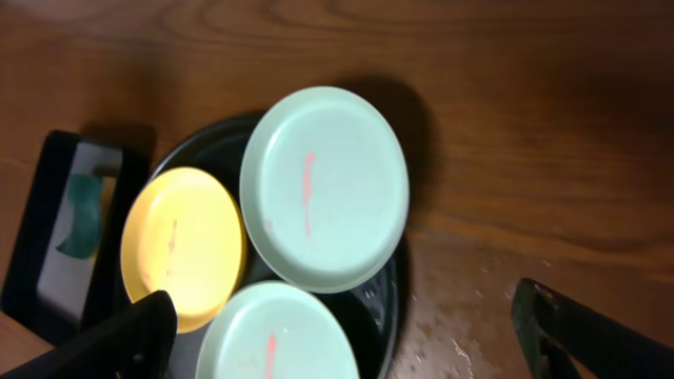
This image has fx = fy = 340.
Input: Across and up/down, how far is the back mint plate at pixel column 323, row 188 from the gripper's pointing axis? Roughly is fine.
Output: You'd move 12 mm left and 69 mm down.
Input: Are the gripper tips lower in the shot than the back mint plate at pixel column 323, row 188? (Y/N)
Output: Y.
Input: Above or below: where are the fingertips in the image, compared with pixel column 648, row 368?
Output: In the image, the fingertips are above pixel column 648, row 368.
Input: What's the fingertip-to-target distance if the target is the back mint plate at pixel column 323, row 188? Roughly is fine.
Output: About 244 mm straight-line.
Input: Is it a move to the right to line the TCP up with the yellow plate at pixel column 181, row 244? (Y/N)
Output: N.
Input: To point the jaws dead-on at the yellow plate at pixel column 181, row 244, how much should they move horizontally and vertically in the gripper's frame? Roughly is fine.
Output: Shift 187 mm left and 163 mm down.
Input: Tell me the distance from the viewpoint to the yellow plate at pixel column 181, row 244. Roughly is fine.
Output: Around 413 mm.
